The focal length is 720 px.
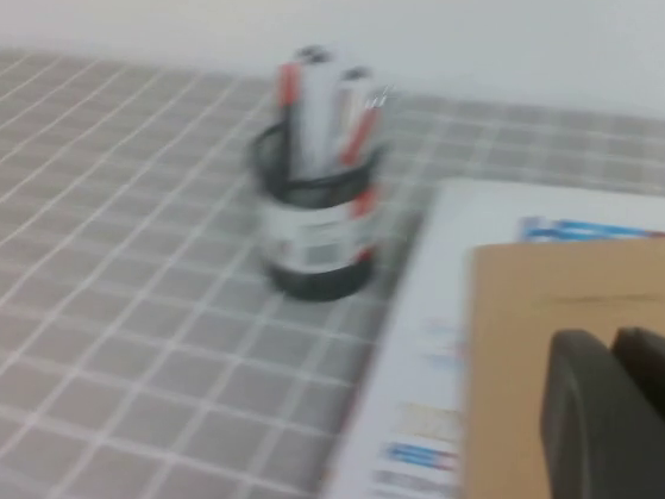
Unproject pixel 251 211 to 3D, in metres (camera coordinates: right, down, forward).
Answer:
(-0.068, -0.032, 0.606)

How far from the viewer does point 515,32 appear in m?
0.691

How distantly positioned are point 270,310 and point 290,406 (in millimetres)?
92

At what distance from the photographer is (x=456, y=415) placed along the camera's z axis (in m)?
0.347

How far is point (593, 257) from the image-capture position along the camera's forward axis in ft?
1.363

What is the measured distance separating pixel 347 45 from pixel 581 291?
17.95 inches

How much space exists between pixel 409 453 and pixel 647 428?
0.263 meters

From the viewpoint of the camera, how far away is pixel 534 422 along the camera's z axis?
0.330 metres

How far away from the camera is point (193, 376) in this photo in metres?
0.454

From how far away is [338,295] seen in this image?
506 millimetres

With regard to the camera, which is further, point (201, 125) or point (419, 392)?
point (201, 125)

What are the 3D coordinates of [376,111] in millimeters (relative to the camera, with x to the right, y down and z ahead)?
(30, -93, 485)

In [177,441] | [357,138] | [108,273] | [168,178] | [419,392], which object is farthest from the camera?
[168,178]

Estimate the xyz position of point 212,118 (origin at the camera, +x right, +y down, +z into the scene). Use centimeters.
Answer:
(-12.6, -13.8, 75.4)

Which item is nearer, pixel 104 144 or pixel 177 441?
pixel 177 441

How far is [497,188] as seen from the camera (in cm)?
50.3

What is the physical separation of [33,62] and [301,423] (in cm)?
69.4

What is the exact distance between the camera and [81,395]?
44.7cm

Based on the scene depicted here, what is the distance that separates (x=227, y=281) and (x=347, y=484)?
0.242 metres

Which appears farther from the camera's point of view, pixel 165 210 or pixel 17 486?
pixel 165 210

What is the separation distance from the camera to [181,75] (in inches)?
33.52

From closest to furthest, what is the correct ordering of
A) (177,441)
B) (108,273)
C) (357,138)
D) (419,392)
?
1. (419,392)
2. (177,441)
3. (357,138)
4. (108,273)

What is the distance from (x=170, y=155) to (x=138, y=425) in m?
0.336
